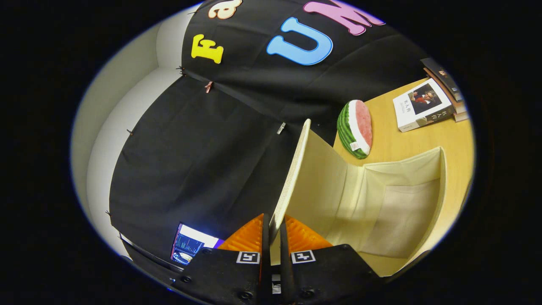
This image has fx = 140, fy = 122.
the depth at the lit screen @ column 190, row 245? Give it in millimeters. 632 millimeters
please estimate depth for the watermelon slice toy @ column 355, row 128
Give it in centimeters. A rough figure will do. 44 centimeters
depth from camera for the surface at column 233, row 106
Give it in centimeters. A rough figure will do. 95 centimeters
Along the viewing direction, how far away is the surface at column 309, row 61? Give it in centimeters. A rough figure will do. 55 centimeters
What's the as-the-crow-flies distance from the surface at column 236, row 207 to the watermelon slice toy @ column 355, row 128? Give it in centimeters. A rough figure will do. 88 centimeters
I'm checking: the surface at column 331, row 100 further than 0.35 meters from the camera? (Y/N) Y
